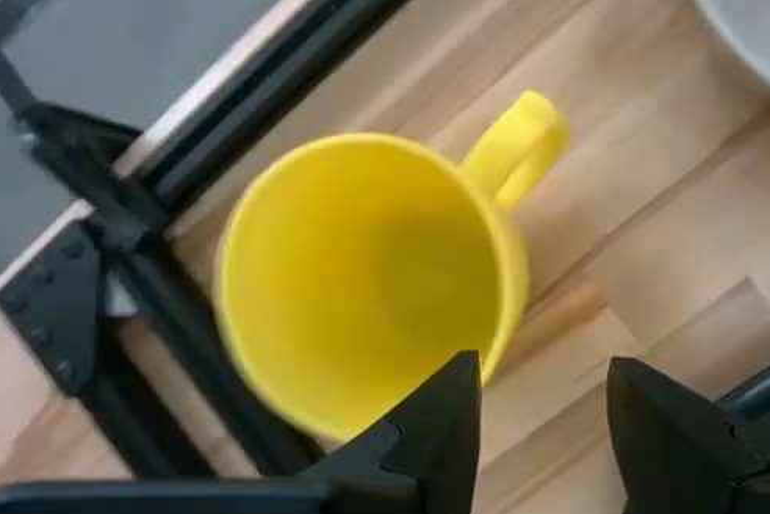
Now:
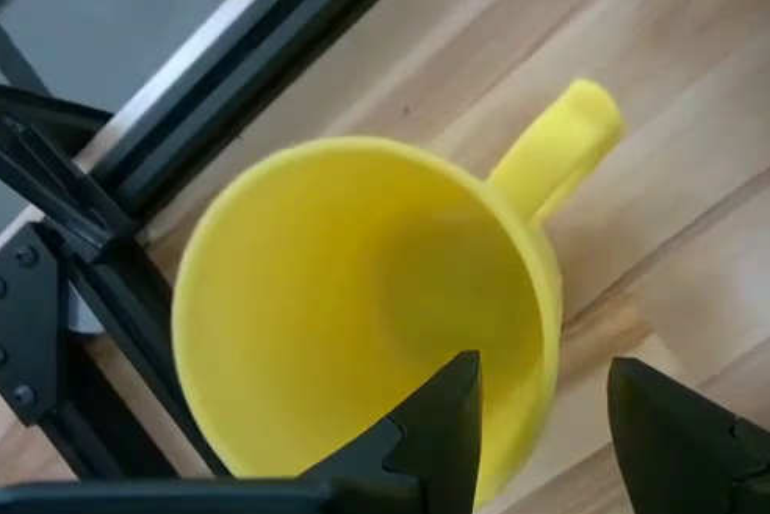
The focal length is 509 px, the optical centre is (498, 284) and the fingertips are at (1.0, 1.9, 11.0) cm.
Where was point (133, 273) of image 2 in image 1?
[164, 263]
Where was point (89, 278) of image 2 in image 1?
[127, 266]
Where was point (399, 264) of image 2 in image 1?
[395, 246]
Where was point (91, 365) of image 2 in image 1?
[122, 347]
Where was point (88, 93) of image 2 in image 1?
[125, 110]
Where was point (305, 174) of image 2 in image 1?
[323, 165]
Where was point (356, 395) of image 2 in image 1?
[355, 367]
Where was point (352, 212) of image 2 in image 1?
[359, 197]
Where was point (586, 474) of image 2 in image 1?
[553, 431]
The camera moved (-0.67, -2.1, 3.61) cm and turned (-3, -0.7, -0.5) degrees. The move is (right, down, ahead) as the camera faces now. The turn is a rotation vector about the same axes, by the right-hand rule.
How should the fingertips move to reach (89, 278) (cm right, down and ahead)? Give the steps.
In image 1: (127, 266)
Lens distortion: small
With the camera's turn undone = (127, 266) rotated by (3, 0.7, 0.5) degrees = (135, 236)
Shift in x = 135 - 89 = 46 px
Pixels from centre = 135 - 498 = -363 px
Depth = (focal length × move right - pixels from centre × move ahead) / shift = (509 × (-0.67) - (-363) × 3.61) / 46 = (-341.03 - (-1310.43)) / 46 = 969.4 / 46 = 21.1 cm
Right of the camera ≈ -17.2 cm
Down from the camera ≈ -0.2 cm
From the fingertips = (right, down, depth) - fingertips = (-17.2, -0.2, 21.1) - (1.0, 1.9, 11.0) = (-18.2, -2.1, 10.1) cm
Between the fingers? no
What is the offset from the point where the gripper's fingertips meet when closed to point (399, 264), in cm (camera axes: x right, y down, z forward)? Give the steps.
In image 1: (395, 246)
Lens distortion: small
With the camera's turn undone = (395, 246) rotated by (3, 0.7, 0.5) degrees = (401, 218)
Shift in y = 218 - 264 = -46 px
Pixels from centre = 218 - 284 = -66 px
Depth = (focal length × move down - pixels from centre × move ahead) / shift = (509 × (-2.1) - (-66) × 3.61) / (-46) = (-1068.9 - (-238.26)) / (-46) = -830.64 / (-46) = 18.1 cm
Right of the camera = (x - centre x) × depth / focal length = (399 - 498) × 18.1 / 509 = -3.5 cm
Down from the camera = (y - centre y) × depth / focal length = (264 - 284) × 18.1 / 509 = -0.7 cm
From the fingertips = (right, down, depth) - fingertips = (-3.5, -0.7, 18.1) - (1.0, 1.9, 11.0) = (-4.5, -2.6, 7.1) cm
Between the fingers? no
